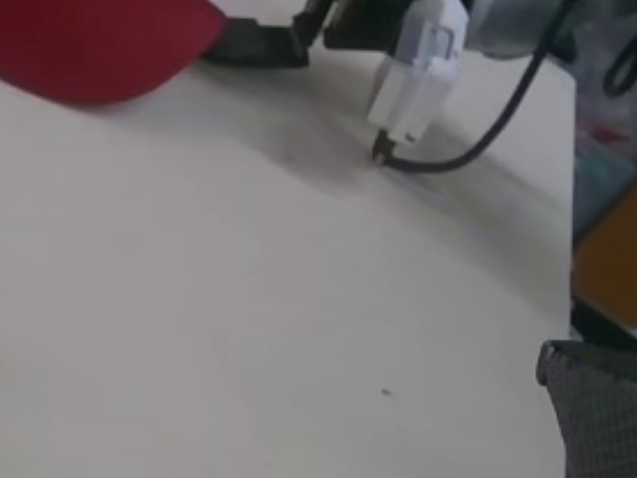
[INFO] pixel (343,145) or pixel (451,325) farther away: pixel (343,145)
[INFO] pixel (228,214) camera distance (centimetres): 37.3
[INFO] pixel (56,44)/pixel (504,263) farther from lens: pixel (504,263)
[INFO] pixel (516,260) compared to pixel (208,148), nearer: pixel (208,148)
